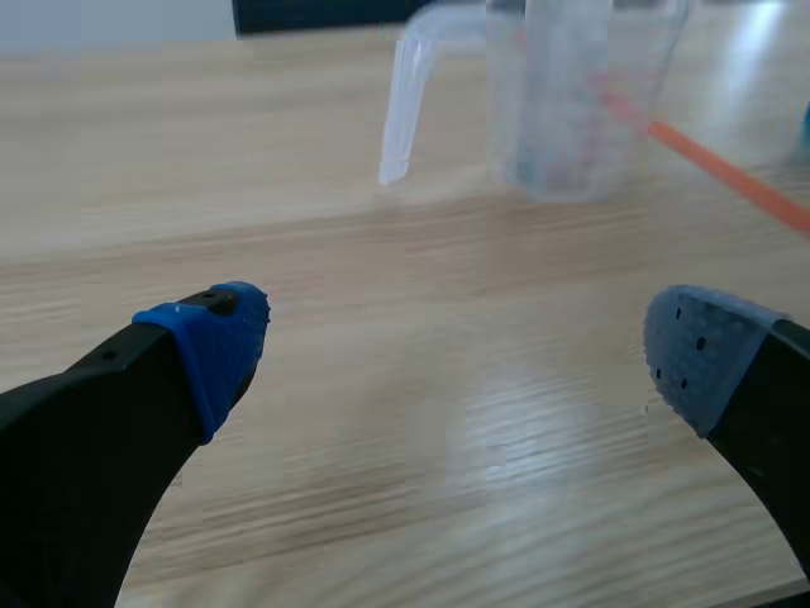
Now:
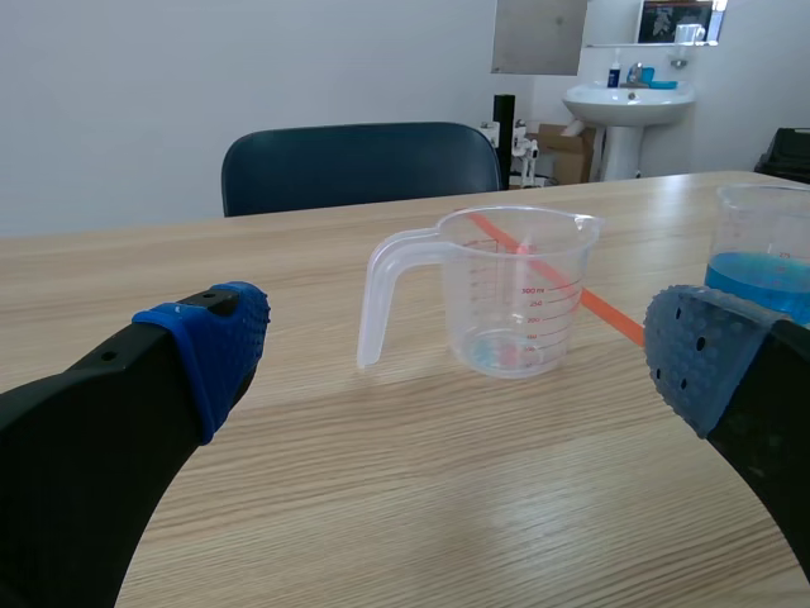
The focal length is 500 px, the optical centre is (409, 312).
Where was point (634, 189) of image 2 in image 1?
[714, 15]
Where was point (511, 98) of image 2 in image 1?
out of view
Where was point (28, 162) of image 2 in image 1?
out of view
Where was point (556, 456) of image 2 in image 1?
[608, 286]
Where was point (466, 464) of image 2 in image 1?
[503, 289]
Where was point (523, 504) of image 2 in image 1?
[567, 332]
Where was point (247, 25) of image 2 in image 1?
out of view
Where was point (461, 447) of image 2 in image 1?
[498, 273]
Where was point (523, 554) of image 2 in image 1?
[565, 381]
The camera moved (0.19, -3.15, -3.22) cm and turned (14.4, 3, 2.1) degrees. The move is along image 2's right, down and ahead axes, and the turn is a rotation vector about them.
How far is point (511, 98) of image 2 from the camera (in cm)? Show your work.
In image 1: out of view, so can't triangulate
Depth by eye ≈ 185.4 cm
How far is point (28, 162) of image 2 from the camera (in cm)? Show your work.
In image 1: out of view, so can't triangulate
Depth by eye ≈ 133.2 cm
